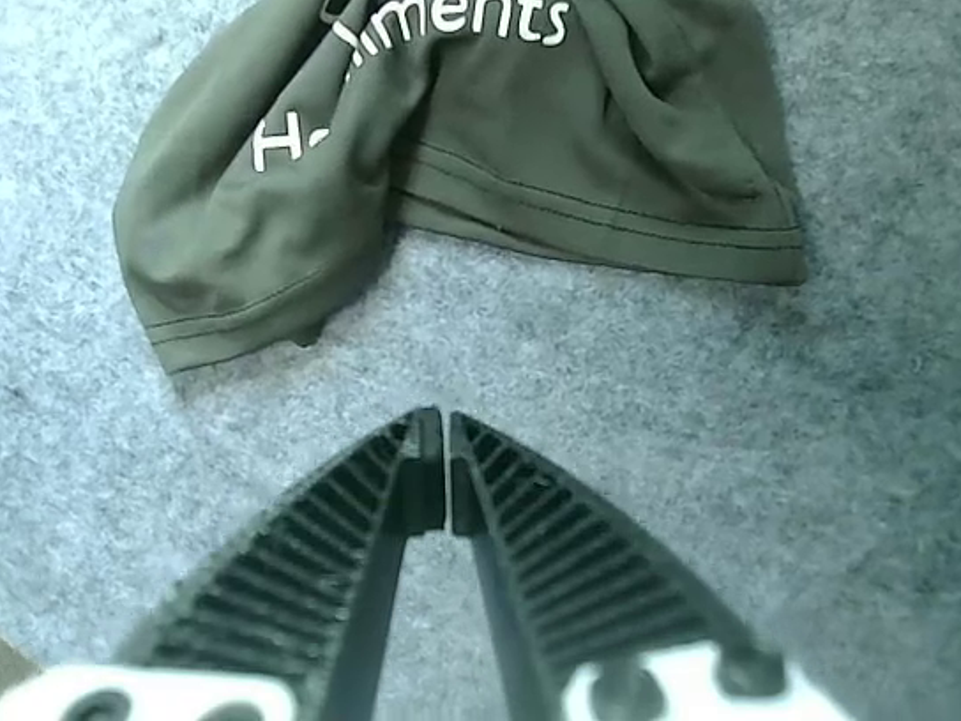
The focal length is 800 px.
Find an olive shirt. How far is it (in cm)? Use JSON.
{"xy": [509, 105], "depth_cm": 25.7}
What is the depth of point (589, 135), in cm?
26.0
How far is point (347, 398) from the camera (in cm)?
28.6
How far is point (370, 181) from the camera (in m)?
0.261
